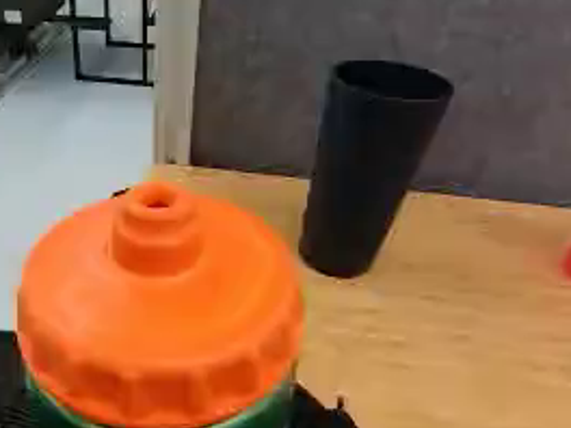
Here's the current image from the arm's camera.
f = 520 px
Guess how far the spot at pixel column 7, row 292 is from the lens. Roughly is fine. about 137 centimetres
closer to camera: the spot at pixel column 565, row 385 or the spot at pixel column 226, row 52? the spot at pixel column 565, row 385
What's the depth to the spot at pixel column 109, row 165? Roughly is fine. about 206 centimetres
